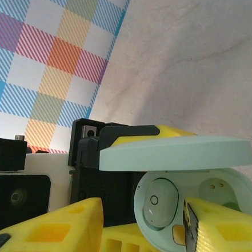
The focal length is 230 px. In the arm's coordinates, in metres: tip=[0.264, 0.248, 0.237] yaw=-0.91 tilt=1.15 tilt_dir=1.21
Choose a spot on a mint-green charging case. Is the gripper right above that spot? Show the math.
Mint-green charging case: at (190, 184)
Spot straight below the gripper: (164, 210)
Error right in the image ≈ 0.014 m
Error up in the image ≈ 0.010 m
Image right, in the arm's axes = (cos(yaw), sin(yaw)) = (cos(-0.91), sin(-0.91)) = (0.614, -0.790)
Image up, in the arm's axes = (-sin(yaw), cos(yaw)) = (0.790, 0.614)
Move = error right × image right + error up × image up = 0.014 × (0.614, -0.790) + 0.010 × (0.790, 0.614) = (0.016, -0.005) m
Target = tip + move = (0.264, 0.248) + (0.016, -0.005) = (0.280, 0.243) m
Distance to move = √(0.016² + (-0.005)²) = 0.017 m
Lined up (within 0.02 m)? 0.017 < 0.02, so yes
